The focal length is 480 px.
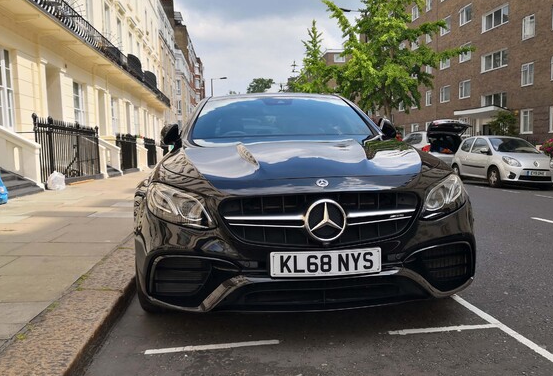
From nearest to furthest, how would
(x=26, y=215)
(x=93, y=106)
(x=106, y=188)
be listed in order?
(x=26, y=215)
(x=106, y=188)
(x=93, y=106)

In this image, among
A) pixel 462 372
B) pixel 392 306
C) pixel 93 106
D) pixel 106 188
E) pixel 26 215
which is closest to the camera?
pixel 462 372

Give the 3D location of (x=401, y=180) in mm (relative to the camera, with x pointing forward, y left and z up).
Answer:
(2713, -709, 43)

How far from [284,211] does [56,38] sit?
50.7 ft

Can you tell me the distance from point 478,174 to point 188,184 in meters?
13.7

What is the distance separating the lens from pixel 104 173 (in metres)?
16.5

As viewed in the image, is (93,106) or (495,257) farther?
(93,106)

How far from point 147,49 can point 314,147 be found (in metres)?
34.0

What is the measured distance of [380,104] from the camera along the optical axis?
996 inches

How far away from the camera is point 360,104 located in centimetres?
2580

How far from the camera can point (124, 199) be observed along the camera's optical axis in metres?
9.78

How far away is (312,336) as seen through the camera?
9.35 ft

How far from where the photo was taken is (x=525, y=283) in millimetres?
3847

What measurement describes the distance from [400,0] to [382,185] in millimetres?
23850

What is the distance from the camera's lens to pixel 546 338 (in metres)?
2.74

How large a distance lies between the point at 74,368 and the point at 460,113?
99.4 ft

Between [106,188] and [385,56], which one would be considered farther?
[385,56]

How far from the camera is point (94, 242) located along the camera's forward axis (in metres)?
5.22

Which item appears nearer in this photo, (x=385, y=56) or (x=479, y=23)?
(x=385, y=56)

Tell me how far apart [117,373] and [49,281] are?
155 centimetres

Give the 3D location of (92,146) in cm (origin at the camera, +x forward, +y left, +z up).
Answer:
(1579, 595, 135)

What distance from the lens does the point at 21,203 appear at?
879 centimetres

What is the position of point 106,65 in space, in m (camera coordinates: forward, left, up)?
(19.94, 6.97, 5.03)
